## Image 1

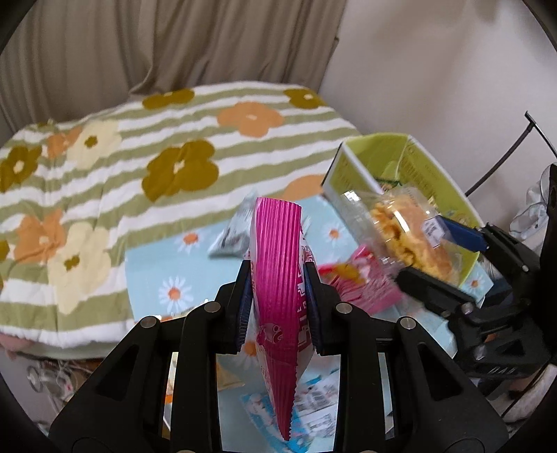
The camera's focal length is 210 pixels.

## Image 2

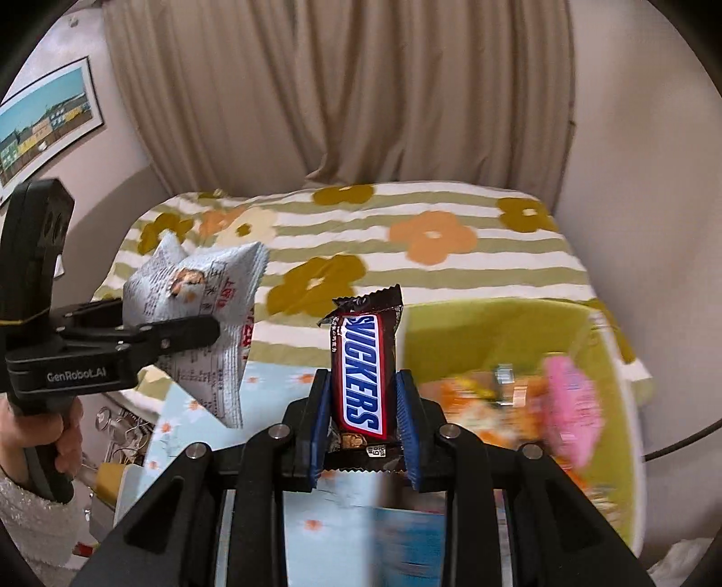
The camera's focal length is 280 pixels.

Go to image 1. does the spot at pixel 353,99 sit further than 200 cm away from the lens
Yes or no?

No

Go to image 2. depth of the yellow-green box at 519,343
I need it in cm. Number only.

32.6

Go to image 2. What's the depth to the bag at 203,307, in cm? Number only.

14.7

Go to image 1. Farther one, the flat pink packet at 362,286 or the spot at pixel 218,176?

spot at pixel 218,176

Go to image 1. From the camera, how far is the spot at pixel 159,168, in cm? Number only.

68.4

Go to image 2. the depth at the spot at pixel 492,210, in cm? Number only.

96.5

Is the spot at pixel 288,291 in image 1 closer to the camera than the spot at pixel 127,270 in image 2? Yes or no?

Yes

